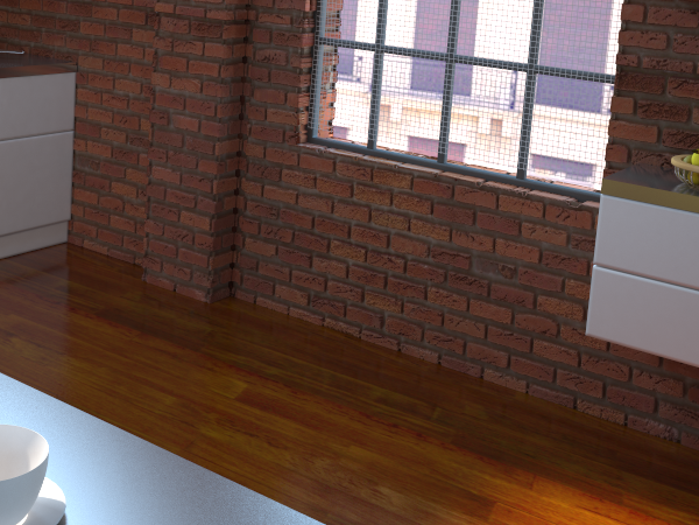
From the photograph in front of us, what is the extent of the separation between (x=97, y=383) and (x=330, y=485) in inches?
36.9

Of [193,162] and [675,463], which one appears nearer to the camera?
[675,463]

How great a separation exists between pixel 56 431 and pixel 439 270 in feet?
8.67

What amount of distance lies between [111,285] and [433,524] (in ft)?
6.63

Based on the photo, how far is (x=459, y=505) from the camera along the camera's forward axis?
9.73ft

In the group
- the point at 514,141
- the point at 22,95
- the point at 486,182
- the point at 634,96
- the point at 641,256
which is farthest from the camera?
the point at 514,141

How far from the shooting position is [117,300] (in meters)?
4.20

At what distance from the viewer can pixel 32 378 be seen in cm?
346

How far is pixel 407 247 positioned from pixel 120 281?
1.33m

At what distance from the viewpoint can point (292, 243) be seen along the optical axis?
13.6 ft

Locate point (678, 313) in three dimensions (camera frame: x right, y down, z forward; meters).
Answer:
(0.92, 0.13, 2.99)

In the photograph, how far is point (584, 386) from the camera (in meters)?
3.58

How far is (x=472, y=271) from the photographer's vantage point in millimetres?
3725

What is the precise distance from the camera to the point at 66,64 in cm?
456

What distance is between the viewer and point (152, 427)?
3218 millimetres

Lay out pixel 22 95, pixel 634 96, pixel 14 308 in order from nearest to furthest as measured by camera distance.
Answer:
pixel 634 96
pixel 14 308
pixel 22 95

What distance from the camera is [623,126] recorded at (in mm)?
3295

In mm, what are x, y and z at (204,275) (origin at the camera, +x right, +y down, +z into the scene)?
(-597, 54, 4255)

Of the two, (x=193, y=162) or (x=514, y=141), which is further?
(x=514, y=141)

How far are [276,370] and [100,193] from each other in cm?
151

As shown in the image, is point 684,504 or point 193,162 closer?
point 684,504

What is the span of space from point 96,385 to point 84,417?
225 centimetres

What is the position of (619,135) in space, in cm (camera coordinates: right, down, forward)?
(86, -40, 331)
